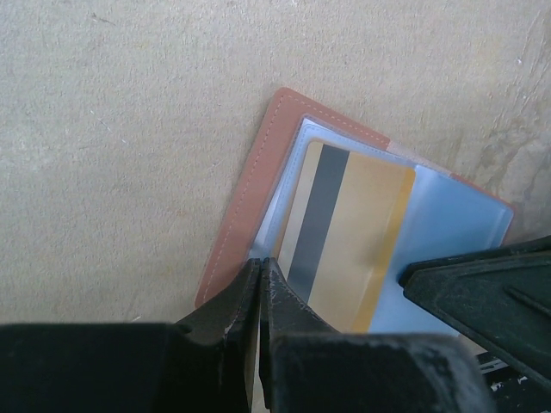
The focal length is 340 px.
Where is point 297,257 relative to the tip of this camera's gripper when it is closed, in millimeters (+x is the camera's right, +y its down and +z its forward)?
(16, -3, 3)

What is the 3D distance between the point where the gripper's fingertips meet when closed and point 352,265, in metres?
0.043

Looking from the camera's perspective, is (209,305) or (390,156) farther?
(390,156)

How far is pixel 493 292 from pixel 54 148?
0.581 feet

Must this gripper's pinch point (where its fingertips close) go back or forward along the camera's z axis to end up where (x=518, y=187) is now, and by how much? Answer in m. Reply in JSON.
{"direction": "forward", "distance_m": 0.050}

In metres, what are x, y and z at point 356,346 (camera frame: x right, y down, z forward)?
(0.007, 0.013, 0.032)

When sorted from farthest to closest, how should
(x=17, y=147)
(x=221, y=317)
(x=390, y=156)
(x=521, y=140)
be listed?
1. (x=521, y=140)
2. (x=390, y=156)
3. (x=17, y=147)
4. (x=221, y=317)

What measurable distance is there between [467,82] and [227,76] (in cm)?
12.7

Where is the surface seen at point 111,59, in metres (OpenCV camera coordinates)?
(-0.063, -0.056, 0.125)

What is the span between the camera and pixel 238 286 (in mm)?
106

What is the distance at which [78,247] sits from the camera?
13.2cm

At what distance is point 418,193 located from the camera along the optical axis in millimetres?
163

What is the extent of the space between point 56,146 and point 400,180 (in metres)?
0.143

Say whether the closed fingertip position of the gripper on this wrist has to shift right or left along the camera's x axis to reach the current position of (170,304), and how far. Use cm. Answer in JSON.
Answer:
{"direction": "left", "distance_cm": 4.0}

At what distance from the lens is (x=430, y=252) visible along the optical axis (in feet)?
0.561

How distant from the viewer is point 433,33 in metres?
0.165

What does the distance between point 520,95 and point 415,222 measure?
102mm

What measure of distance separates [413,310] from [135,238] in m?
0.142

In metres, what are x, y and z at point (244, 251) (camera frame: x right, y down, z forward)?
(-0.016, 0.019, 0.151)

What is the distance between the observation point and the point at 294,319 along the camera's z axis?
8.0 centimetres

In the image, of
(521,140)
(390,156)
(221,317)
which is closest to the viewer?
(221,317)

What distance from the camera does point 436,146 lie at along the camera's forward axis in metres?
0.176

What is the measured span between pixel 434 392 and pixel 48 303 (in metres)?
0.149

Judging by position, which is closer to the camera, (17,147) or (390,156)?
(17,147)

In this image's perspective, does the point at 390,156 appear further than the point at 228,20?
Yes

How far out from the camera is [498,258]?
0.131m

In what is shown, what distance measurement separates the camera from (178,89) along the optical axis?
0.134 metres
